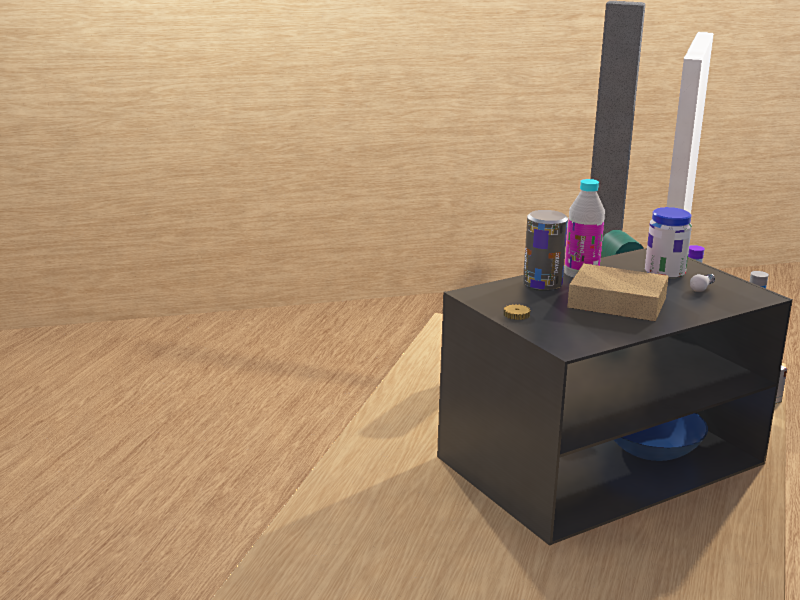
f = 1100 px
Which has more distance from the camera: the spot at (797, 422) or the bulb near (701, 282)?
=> spot at (797, 422)
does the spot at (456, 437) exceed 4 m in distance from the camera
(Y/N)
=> N
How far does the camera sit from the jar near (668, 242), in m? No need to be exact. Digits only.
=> 1.9
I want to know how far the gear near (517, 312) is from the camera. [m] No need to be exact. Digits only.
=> 1.7
